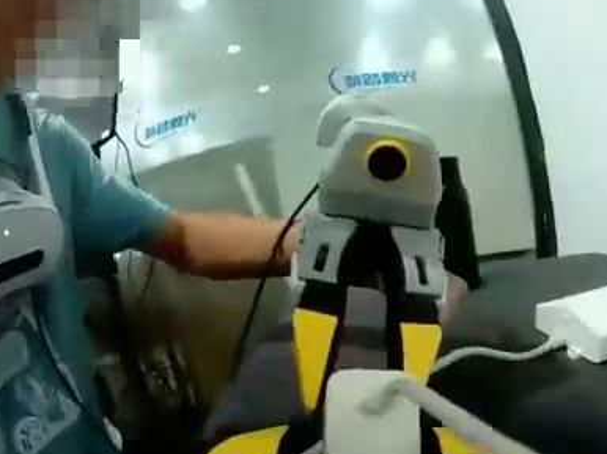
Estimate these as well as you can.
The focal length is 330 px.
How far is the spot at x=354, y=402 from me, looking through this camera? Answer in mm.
97mm
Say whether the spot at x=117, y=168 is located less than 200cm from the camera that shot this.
yes
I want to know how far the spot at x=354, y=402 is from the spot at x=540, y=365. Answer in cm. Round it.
20cm
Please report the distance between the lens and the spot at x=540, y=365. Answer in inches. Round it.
8in
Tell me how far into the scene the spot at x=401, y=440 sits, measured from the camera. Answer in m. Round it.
0.09m
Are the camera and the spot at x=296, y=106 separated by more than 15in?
yes
